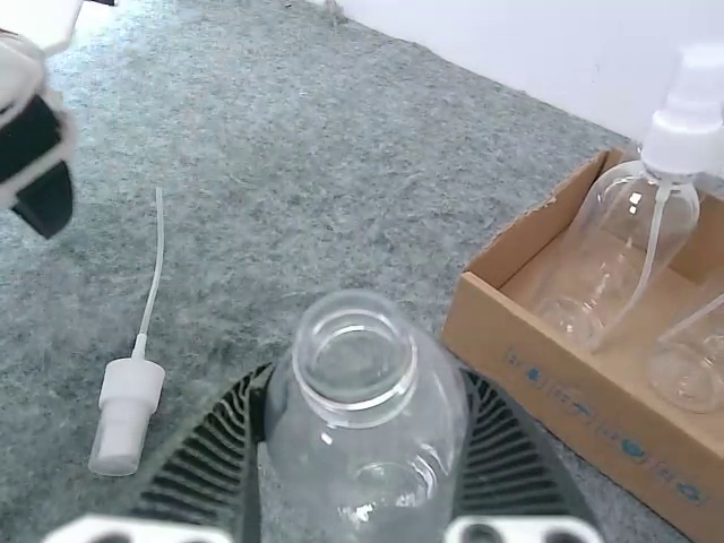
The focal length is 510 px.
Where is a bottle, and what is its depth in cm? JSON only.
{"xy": [637, 217], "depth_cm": 20.7}
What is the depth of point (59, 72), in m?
0.40
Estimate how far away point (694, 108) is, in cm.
17.4
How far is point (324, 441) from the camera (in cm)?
11.0
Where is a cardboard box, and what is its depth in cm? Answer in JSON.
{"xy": [662, 451], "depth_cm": 19.1}
